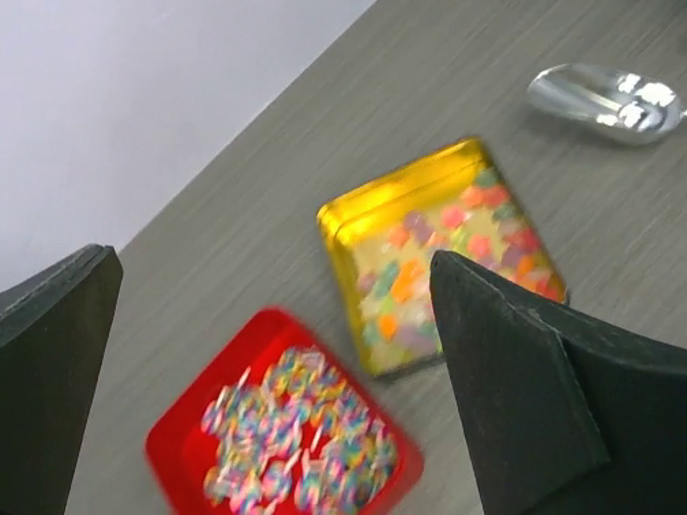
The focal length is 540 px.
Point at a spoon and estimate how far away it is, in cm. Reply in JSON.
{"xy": [630, 106], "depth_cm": 43.5}
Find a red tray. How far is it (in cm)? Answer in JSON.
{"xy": [181, 453], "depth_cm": 52.1}
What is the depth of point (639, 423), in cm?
6.3
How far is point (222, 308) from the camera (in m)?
0.586
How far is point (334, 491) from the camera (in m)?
0.432
